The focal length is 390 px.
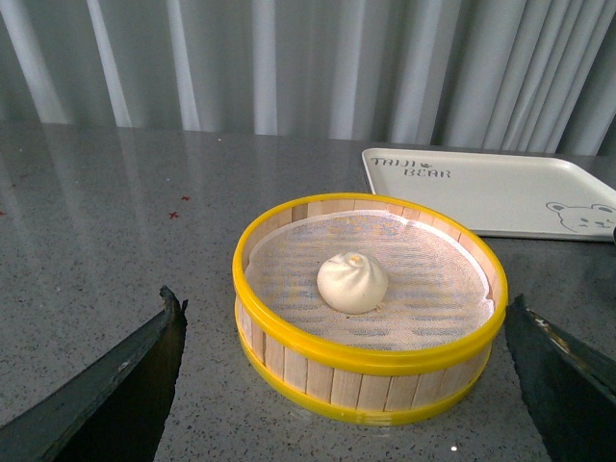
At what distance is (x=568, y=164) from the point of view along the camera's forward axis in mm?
680

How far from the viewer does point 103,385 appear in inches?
2.68

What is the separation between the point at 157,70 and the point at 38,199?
35.0 cm

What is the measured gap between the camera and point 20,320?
32.0 centimetres

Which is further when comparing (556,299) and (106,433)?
(556,299)

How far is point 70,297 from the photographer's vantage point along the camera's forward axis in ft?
1.14

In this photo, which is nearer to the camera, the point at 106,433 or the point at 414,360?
the point at 106,433

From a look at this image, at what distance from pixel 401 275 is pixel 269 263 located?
0.12 metres

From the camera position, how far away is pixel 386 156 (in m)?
0.69

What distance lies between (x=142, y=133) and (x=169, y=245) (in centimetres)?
41.4

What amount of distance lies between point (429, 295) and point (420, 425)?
0.11m

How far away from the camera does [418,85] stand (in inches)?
27.51

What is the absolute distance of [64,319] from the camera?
1.064 ft

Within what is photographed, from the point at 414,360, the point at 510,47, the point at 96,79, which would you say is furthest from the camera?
the point at 96,79

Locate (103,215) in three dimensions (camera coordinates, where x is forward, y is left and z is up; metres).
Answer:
(0.471, 0.251, 0.027)

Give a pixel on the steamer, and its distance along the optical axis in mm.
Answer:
(290,357), 244 mm

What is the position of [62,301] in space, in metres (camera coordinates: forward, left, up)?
(0.341, 0.219, -0.058)

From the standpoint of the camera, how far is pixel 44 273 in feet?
1.22
